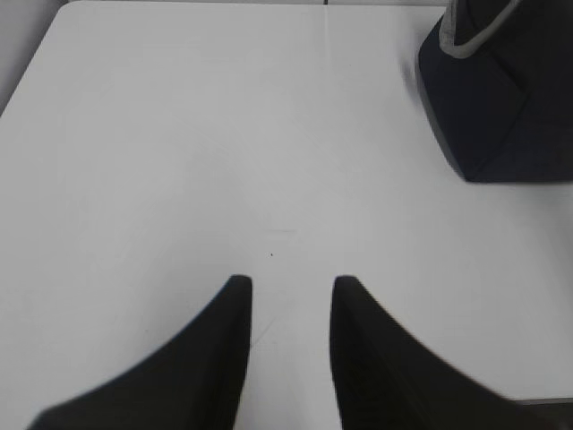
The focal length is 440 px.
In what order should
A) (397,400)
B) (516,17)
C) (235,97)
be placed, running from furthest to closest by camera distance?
(235,97) > (516,17) > (397,400)

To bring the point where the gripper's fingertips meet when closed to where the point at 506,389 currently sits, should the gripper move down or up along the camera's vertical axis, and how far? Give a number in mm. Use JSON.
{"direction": "down", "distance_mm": 117}

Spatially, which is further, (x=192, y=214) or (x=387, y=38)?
(x=387, y=38)

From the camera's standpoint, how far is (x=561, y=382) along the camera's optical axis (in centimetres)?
35.3

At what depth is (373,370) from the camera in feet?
0.251

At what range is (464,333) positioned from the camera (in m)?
0.378

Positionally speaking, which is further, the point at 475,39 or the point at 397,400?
the point at 475,39

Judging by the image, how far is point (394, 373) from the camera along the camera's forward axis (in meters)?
0.072

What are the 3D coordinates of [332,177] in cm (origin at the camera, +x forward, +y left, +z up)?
(48.7, -5.1, 2.5)

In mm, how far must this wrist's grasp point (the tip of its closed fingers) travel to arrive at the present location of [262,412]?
252

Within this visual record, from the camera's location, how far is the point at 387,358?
0.077m

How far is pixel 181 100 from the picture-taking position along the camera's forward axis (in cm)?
55.3

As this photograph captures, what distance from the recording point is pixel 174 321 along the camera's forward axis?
1.249ft

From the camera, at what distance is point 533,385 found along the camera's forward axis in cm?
35.1

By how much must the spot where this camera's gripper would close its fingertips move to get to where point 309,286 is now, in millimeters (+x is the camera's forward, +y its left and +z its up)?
(282, -19, -47)

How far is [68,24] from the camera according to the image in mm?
640

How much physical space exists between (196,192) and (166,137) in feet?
0.298

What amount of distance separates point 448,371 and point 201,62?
58.8 centimetres

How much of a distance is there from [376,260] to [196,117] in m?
0.276

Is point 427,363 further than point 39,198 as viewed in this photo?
No

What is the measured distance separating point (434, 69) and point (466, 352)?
34.5 centimetres

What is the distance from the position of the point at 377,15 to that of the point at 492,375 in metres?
0.561

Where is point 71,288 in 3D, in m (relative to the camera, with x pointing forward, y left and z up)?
(0.397, 0.192, -0.078)

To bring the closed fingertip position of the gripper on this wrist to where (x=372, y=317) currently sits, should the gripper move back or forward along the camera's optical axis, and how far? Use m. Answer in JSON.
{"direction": "back", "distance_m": 0.027}

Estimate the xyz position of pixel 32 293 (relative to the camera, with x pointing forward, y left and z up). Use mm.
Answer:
(392, 224, -82)

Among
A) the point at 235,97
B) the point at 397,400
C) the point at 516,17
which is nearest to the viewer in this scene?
the point at 397,400

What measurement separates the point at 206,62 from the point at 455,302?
17.09 inches
